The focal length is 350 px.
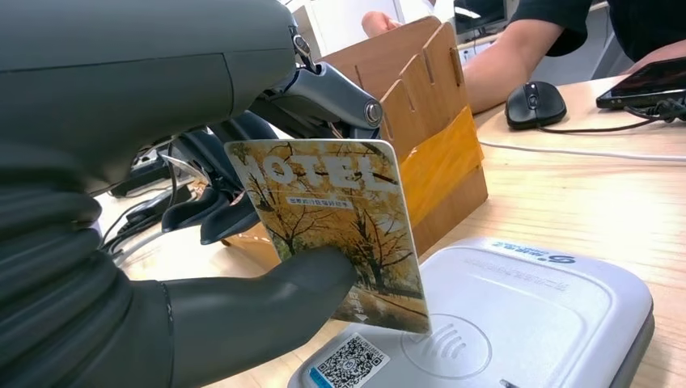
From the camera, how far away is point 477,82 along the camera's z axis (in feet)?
1.658

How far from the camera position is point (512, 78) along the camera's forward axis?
517 mm
